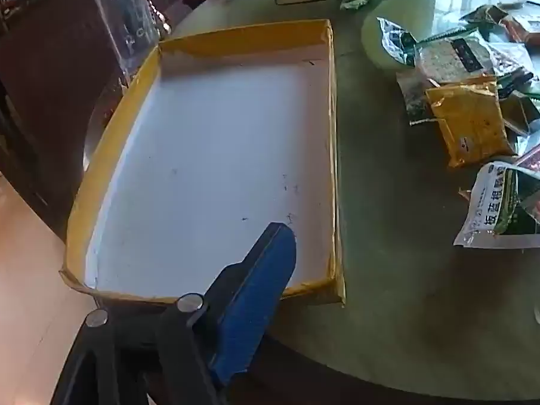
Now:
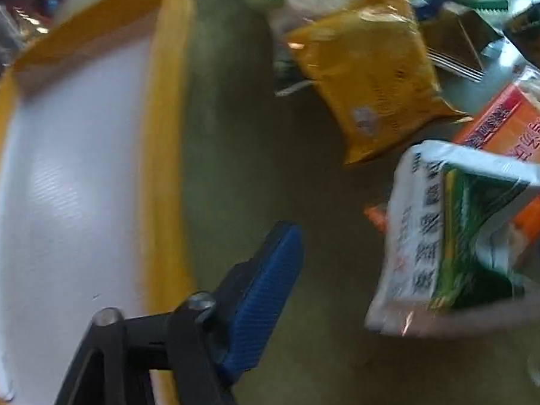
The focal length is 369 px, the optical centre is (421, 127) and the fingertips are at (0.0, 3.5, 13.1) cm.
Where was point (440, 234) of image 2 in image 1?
[502, 199]
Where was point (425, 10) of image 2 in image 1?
[502, 92]
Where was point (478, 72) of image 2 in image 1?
[526, 133]
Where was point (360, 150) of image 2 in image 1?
[458, 160]
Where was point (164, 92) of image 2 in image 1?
[331, 108]
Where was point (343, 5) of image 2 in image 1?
[459, 80]
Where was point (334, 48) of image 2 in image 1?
[453, 102]
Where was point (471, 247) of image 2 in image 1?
[517, 203]
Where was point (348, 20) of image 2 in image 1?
[462, 89]
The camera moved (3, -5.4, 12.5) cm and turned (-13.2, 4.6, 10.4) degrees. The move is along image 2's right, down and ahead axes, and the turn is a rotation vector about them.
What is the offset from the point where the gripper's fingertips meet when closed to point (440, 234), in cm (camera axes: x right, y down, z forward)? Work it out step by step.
Match in image 1: (502, 199)
Lens distortion: small
Corrected for the turn = (502, 199) rotated by (13.2, -4.6, -10.4) degrees = (474, 100)
Parallax in y = 100 − 234 = -134 px
Pixels from centre = 100 − 127 = -27 px
Depth = (focal length × move down − pixels from centre × move ahead) ÷ parallax = (369 × (-5.4) − (-27) × 12.5) ÷ (-134) = (-1992.6 − (-337.5)) ÷ (-134) = -1655.1 ÷ (-134) = 12.4 cm
Right of the camera = (x − centre x) × depth ÷ focal length = (440 − 421) × 12.4 ÷ 369 = 0.6 cm
Down from the camera = (y − centre y) × depth ÷ focal length = (234 − 127) × 12.4 ÷ 369 = 3.6 cm
From the fingertips = (right, down, depth) − fingertips = (0.6, 3.6, 12.4) − (0.0, 3.5, 13.1) = (0.6, 0.1, -0.7) cm
Would closing now pinch that exact spot? yes
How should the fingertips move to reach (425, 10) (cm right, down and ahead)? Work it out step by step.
Match in image 1: (502, 92)
Lens distortion: small
Corrected for the turn = (502, 92) rotated by (13.2, -4.6, -10.4) degrees = (459, -8)
Parallax in x = 459 − 425 = 34 px
Pixels from centre = 459 − 421 = 38 px
Depth = (focal length × move right − pixels from centre × move ahead) ÷ parallax = (369 × 3 − 38 × 12.5) ÷ 34 = (1107 − 475) ÷ 34 = 632 ÷ 34 = 18.6 cm
Right of the camera ≈ 0.2 cm
Down from the camera ≈ -6.1 cm
From the fingertips = (right, down, depth) − fingertips = (0.2, -6.1, 18.6) − (0.0, 3.5, 13.1) = (0.2, -9.6, 5.5) cm
Would closing now pinch that exact spot? no
